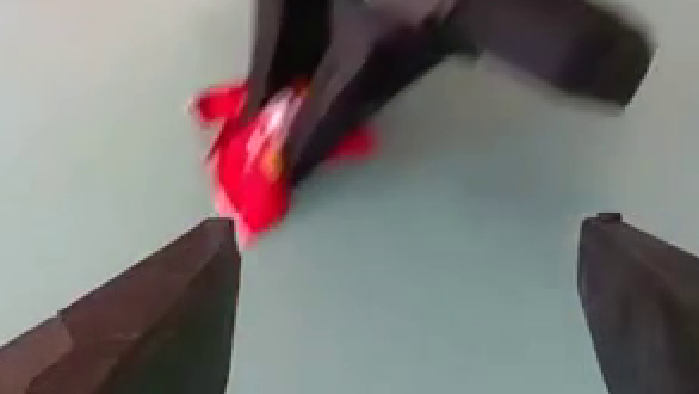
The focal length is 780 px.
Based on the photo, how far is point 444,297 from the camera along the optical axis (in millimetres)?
232

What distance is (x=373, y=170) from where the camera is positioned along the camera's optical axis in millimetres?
270

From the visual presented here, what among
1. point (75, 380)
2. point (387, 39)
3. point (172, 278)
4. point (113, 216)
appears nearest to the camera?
point (75, 380)

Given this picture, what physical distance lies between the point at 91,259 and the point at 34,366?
205 mm

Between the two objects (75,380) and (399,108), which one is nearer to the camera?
(75,380)

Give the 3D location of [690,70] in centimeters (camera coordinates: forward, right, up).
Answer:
(27.8, 12.4, 4.6)

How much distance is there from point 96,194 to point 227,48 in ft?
0.287

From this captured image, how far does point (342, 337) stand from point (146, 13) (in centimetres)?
20.4

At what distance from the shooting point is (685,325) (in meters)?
0.080

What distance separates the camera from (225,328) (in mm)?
100

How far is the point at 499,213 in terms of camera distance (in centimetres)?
24.9

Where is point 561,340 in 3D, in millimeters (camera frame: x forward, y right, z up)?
(217, 58, -39)

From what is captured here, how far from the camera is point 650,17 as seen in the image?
0.300 meters

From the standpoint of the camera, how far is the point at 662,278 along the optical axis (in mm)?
86

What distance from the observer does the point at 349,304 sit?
0.235 m

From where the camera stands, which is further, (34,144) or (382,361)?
(34,144)

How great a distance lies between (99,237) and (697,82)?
217 mm

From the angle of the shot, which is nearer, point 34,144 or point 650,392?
point 650,392

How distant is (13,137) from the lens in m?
0.313

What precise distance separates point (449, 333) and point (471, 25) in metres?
0.087

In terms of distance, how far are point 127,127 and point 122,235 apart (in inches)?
2.21

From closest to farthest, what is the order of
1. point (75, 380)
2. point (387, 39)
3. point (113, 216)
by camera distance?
point (75, 380), point (387, 39), point (113, 216)

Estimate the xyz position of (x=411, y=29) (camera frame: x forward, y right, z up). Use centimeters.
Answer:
(21.5, 1.7, 4.7)
